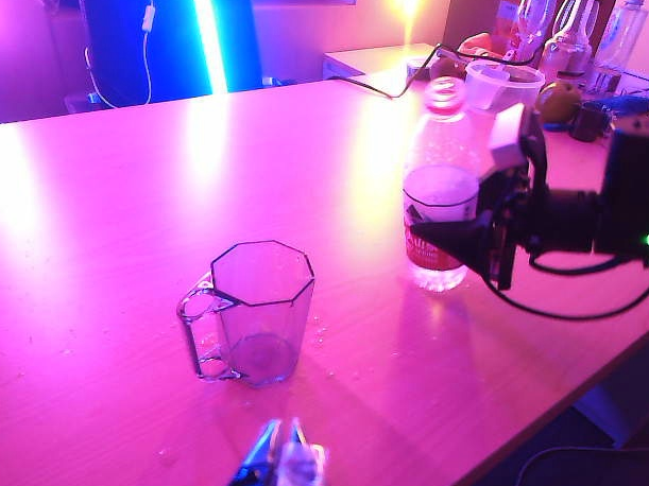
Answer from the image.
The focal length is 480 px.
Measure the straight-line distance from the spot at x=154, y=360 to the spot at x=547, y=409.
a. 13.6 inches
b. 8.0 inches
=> a.
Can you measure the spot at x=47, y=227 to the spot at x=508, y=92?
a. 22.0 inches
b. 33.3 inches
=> b.
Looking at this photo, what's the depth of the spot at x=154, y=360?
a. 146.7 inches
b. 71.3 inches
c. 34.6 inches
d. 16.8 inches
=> d.
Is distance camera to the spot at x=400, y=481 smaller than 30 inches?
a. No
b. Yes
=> b.
